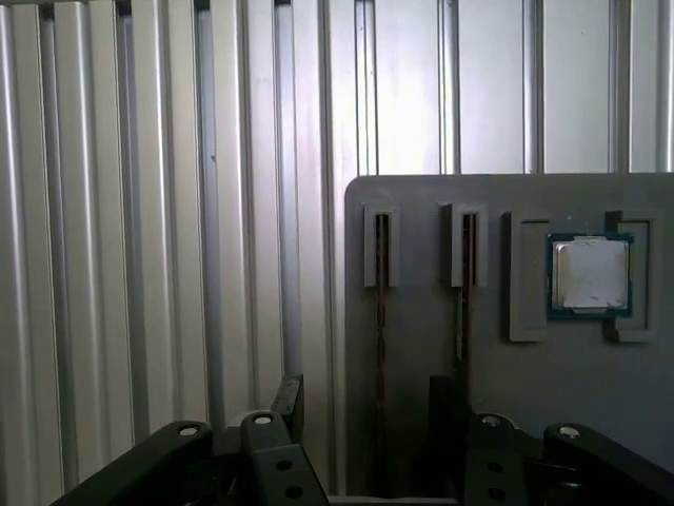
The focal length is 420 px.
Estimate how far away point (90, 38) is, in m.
0.207
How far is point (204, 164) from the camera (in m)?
0.205
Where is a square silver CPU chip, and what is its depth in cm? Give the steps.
Position in the image: (588, 276)
Endpoints: (589, 235), (589, 316)
Apparent size = 316 - 235 = 81 px
Real size: about 3.5 cm
Distance = focal length * real size / apparent size = 420 * 3.5 / 81 = 18.1 cm
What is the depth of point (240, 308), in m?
0.207
